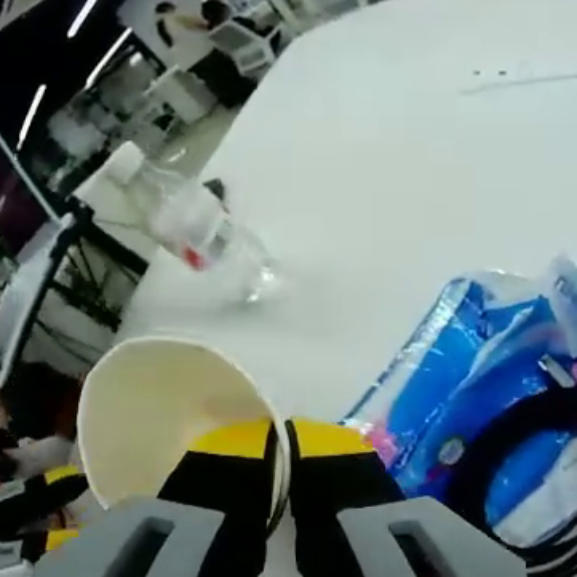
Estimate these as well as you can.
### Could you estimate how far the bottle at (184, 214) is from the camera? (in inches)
9.6

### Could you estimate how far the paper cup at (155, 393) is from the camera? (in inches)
4.3

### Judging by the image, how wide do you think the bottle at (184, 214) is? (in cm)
5.5

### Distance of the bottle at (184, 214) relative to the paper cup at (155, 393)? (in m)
0.157

